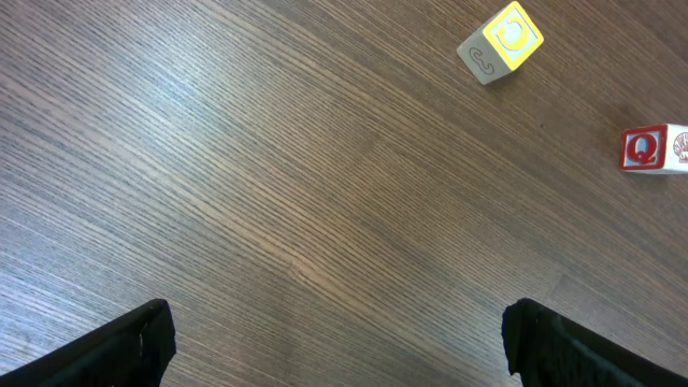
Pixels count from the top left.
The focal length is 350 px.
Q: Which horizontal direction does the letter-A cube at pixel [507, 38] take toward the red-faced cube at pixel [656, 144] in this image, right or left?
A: right
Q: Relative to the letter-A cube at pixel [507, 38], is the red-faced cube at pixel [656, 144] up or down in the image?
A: down
